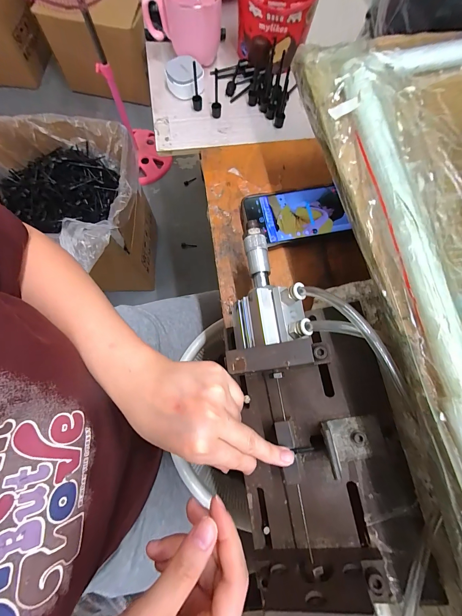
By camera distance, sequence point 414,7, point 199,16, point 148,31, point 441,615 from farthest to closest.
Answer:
point 148,31
point 199,16
point 414,7
point 441,615

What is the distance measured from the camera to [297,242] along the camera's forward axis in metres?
0.362

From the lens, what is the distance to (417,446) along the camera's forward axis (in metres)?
0.252

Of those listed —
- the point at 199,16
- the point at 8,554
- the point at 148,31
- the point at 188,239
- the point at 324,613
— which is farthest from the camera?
the point at 188,239

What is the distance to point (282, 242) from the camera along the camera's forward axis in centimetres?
35.3

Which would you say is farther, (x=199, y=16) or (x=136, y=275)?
(x=136, y=275)

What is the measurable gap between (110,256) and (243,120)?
546 mm

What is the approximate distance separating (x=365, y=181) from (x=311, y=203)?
14.5cm

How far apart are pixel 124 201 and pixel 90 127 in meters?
0.280

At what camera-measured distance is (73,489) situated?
0.186 metres

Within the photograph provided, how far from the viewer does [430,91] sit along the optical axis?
0.261 meters

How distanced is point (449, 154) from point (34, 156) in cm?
103.1

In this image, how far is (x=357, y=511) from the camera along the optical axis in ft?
0.792

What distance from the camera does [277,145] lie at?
1.342 ft

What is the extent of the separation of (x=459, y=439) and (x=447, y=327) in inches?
2.69

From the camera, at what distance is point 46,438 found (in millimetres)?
174

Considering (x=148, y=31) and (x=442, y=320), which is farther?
(x=148, y=31)

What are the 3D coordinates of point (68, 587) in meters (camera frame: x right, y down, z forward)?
(-0.103, 0.177, 0.173)

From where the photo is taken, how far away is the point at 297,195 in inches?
14.53

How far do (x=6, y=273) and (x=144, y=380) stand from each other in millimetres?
140

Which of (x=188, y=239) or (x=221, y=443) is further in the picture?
(x=188, y=239)

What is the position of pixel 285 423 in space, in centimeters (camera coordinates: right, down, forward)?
(4.8, 10.4, 24.5)

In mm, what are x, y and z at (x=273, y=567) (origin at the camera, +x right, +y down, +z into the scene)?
(35, 214, 227)
